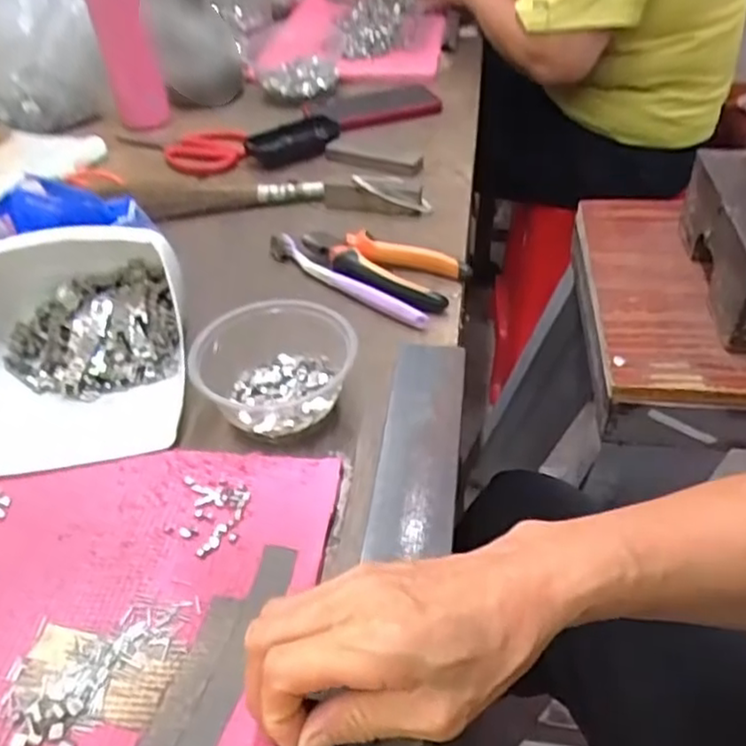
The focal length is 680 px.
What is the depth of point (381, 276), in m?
0.569
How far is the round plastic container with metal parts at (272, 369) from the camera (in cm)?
46.7
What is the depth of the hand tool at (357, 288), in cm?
57.8
